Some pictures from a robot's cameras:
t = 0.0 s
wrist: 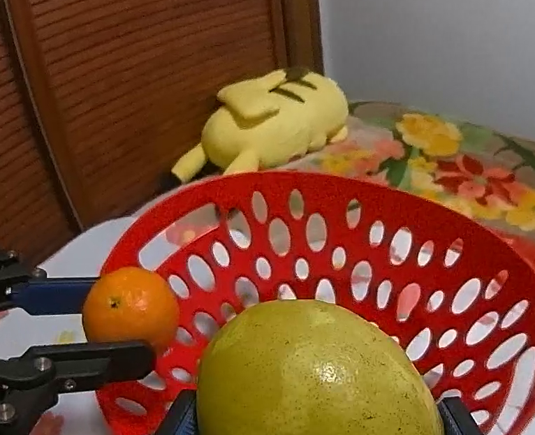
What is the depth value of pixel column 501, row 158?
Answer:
1.025 m.
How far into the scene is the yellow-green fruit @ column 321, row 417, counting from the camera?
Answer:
0.077 m.
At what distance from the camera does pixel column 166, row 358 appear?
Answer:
0.241 m.
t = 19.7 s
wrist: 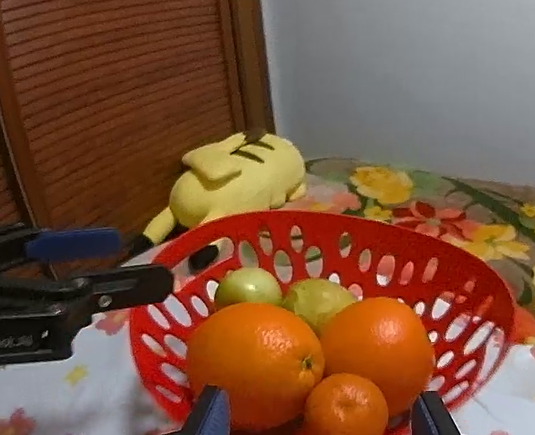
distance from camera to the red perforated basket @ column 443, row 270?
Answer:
0.303 m.
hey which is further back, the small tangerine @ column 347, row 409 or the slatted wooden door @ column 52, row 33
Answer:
The slatted wooden door.
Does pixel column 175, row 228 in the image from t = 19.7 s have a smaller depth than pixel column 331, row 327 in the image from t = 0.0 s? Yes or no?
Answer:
No.
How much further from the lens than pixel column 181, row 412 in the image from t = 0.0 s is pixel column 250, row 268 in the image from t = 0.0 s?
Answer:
0.213 m.
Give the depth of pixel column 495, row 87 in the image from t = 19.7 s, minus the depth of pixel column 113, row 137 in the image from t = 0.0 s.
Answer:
0.828 m.
